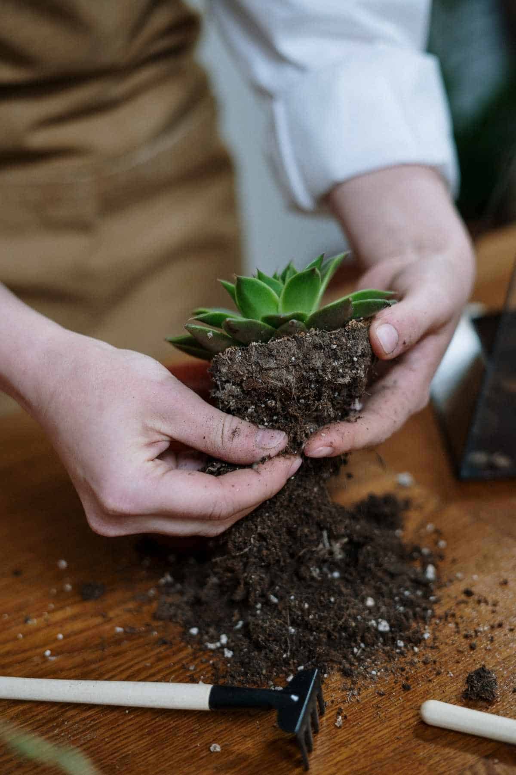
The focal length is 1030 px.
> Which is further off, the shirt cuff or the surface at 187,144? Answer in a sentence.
Comparing the surface at 187,144 and the shirt cuff, the more distant object is the surface at 187,144.
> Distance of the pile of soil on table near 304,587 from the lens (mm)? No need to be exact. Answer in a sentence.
The pile of soil on table near 304,587 is at a depth of 571 mm.
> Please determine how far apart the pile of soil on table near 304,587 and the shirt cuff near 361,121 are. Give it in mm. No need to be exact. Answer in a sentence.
The segment joining the pile of soil on table near 304,587 and the shirt cuff near 361,121 has a length of 308 mm.
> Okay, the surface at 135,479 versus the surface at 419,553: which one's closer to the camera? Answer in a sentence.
Comparing how far the surface at 135,479 and the surface at 419,553 are from the camera, the nearer is the surface at 135,479.
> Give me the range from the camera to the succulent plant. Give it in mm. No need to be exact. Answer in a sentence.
Seen from the camera, the succulent plant lies at a depth of 534 mm.
